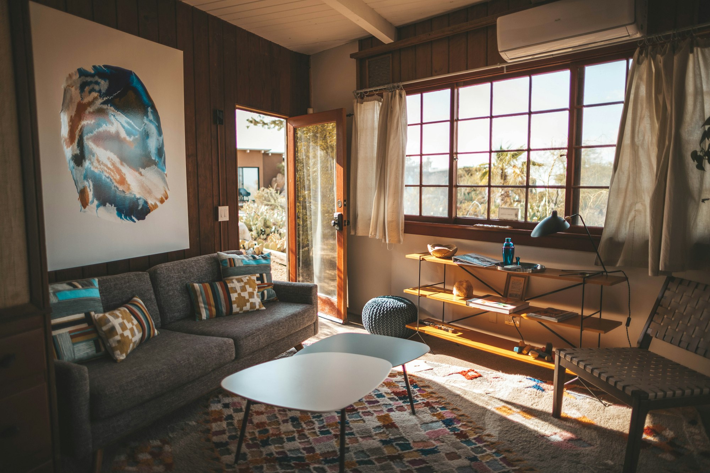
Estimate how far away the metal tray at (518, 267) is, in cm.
311.3
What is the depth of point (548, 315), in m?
2.96
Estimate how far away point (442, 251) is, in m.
3.58
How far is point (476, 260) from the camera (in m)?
3.33
